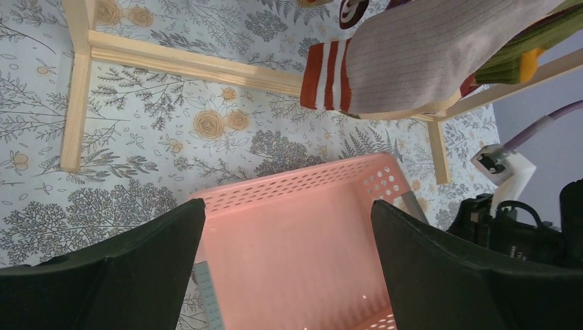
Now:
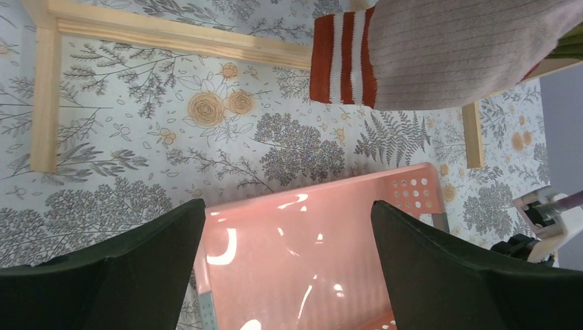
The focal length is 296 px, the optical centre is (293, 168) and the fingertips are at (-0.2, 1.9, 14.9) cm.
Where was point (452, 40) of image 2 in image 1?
[402, 58]
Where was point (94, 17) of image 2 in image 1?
[123, 46]
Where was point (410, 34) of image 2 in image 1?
[374, 53]
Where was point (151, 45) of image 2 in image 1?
[165, 71]
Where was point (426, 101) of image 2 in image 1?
[385, 105]
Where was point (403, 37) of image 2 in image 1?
[369, 56]
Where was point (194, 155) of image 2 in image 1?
[198, 162]
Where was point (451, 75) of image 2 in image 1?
[402, 84]
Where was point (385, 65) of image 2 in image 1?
[357, 77]
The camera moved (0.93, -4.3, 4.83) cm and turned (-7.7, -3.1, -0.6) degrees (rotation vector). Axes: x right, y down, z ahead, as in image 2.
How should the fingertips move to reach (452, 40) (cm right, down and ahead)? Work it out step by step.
Same point in image 1: (402, 58)
Lens distortion: small
With the camera's turn undone = (402, 58) rotated by (7.7, 3.1, 0.6) degrees = (430, 8)
Parallax in y = 8 - 40 = -32 px
Pixels from centre = 8 - 168 = -160 px
Depth = (focal length × move down - pixels from centre × move ahead) / parallax = (296 × (-4.3) - (-160) × 4.83) / (-32) = (-1272.8 - (-772.8)) / (-32) = -500 / (-32) = 15.6 cm
Right of the camera ≈ 8.6 cm
Down from the camera ≈ -6.8 cm
Offset = (right, down, depth) - fingertips = (8.6, -6.8, 15.6) - (-0.2, 1.9, 14.9) = (8.8, -8.7, 0.7) cm
Between the fingers? no
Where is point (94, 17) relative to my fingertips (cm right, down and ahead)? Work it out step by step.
Same point in image 1: (123, 46)
Lens distortion: small
With the camera's turn undone = (123, 46) rotated by (7.7, 3.1, 0.6) degrees = (135, -1)
Parallax in x = 135 - 94 = 41 px
Pixels from centre = 135 - 293 = -158 px
Depth = (focal length × move right - pixels from centre × move ahead) / parallax = (296 × 0.93 - (-158) × 4.83) / 41 = (275.28 - (-763.14)) / 41 = 1038.42 / 41 = 25.3 cm
Right of the camera ≈ -17.2 cm
Down from the camera ≈ -13.0 cm
Offset = (right, down, depth) - fingertips = (-17.2, -13.0, 25.3) - (-0.2, 1.9, 14.9) = (-17.0, -14.9, 10.4) cm
Between the fingers? no
